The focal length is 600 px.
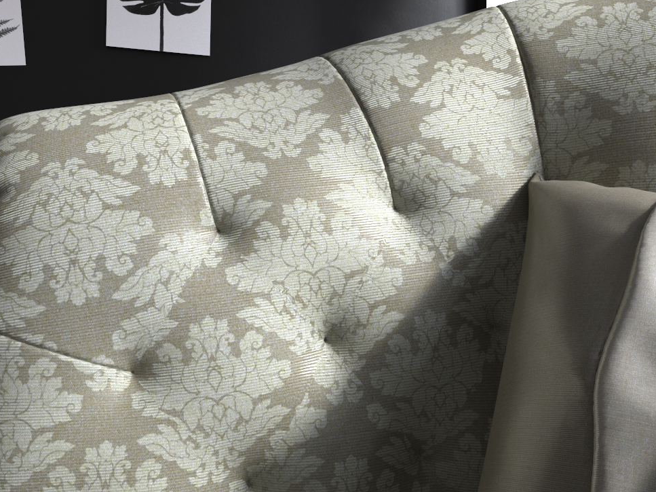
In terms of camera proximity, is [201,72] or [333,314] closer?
[333,314]

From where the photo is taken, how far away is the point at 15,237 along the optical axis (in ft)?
2.06

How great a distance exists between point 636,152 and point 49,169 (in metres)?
0.66

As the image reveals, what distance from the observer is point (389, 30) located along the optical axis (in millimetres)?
2704

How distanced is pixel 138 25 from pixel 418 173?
204cm

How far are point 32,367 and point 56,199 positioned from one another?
0.18 metres

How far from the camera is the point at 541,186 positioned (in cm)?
69

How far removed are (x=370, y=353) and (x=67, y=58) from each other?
214 centimetres

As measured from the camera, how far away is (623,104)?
700 millimetres

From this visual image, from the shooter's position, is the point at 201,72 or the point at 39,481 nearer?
the point at 39,481

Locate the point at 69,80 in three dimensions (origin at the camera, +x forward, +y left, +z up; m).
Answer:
(2.34, 1.01, 0.64)

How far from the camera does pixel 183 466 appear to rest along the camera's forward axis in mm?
617

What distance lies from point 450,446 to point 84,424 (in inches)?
15.9

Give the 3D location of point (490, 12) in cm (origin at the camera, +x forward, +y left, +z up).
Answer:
(84, -23, 32)

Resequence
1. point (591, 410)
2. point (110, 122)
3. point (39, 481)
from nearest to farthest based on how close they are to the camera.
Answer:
point (591, 410)
point (39, 481)
point (110, 122)

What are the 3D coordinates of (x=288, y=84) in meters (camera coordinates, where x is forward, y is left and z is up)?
(0.79, 0.05, 0.21)

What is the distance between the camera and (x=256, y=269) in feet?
2.18

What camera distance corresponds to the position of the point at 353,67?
0.79 metres

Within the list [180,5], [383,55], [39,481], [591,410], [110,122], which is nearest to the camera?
[591,410]

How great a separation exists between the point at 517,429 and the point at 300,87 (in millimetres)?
496

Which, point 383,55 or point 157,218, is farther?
point 383,55

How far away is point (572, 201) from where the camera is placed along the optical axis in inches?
24.5

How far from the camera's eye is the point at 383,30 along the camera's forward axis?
2696mm
